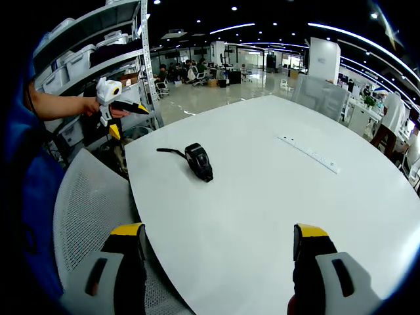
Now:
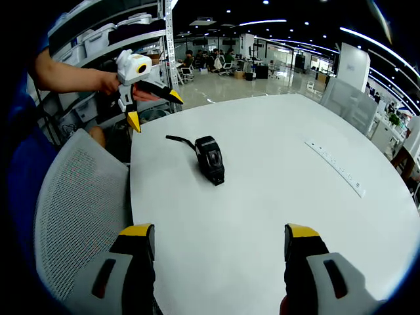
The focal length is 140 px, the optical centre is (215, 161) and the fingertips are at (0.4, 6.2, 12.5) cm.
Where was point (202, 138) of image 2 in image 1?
[190, 146]
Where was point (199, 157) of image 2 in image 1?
[190, 161]
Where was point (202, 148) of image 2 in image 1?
[192, 153]
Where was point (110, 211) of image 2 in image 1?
[120, 219]
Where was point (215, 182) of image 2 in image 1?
[206, 179]
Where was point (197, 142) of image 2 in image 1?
[187, 149]
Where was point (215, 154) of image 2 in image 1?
[203, 156]
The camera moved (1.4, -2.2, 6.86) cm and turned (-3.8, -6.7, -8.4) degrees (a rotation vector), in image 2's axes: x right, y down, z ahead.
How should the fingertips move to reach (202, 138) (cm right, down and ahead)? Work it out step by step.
Match in image 1: (190, 146)
Lens distortion: small
With the camera's turn undone = (190, 146) rotated by (3.8, 6.7, 8.4) degrees = (210, 135)
Shift in x = 210 − 202 = 8 px, too small to triangulate
Depth by eye ≈ 31.2 cm
Right of the camera = (x − centre x) × depth / focal length = (202 − 215) × 31.2 / 140 = -2.9 cm
Down from the camera = (y − centre y) × depth / focal length = (138 − 161) × 31.2 / 140 = -5.1 cm
Offset = (right, down, depth) − fingertips = (-2.9, -5.1, 31.2) − (0.4, 6.2, 12.5) = (-3.3, -11.3, 18.7) cm
Between the fingers? no
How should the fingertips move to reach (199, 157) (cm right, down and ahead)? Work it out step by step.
Match in image 1: (190, 161)
Lens distortion: small
With the camera's turn undone = (190, 161) rotated by (3.8, 6.7, 8.4) degrees = (207, 149)
Shift in x = 207 − 199 = 8 px, too small to triangulate
Depth by eye ≈ 32.1 cm
Right of the camera = (x − centre x) × depth / focal length = (199 − 215) × 32.1 / 140 = -3.7 cm
Down from the camera = (y − centre y) × depth / focal length = (157 − 161) × 32.1 / 140 = -0.9 cm
Offset = (right, down, depth) − fingertips = (-3.7, -0.9, 32.1) − (0.4, 6.2, 12.5) = (-4.1, -7.1, 19.6) cm
Between the fingers? no
